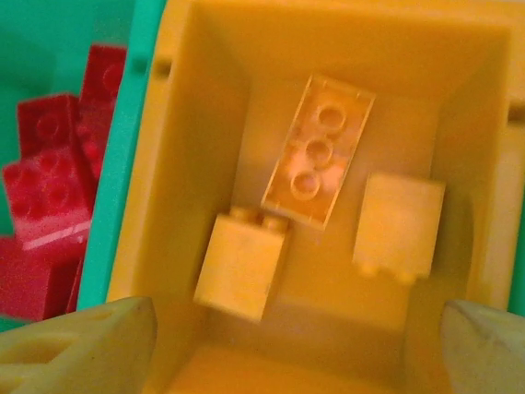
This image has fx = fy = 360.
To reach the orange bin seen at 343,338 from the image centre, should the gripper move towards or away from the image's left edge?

away from

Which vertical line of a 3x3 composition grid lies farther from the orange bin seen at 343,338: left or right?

left

